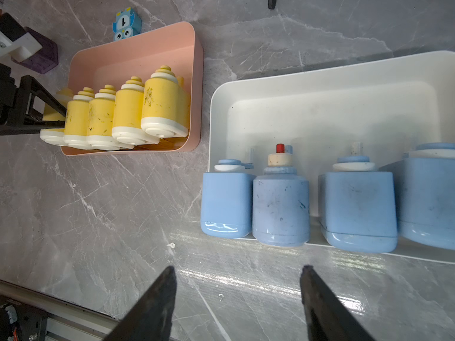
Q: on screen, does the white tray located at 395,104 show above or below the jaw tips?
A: above
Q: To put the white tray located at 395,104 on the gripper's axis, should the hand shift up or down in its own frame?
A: up
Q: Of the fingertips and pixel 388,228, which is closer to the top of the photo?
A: pixel 388,228
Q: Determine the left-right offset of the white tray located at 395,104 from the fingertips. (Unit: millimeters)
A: right by 184 millimeters
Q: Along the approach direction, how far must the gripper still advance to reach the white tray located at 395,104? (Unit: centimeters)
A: 17.8 centimeters
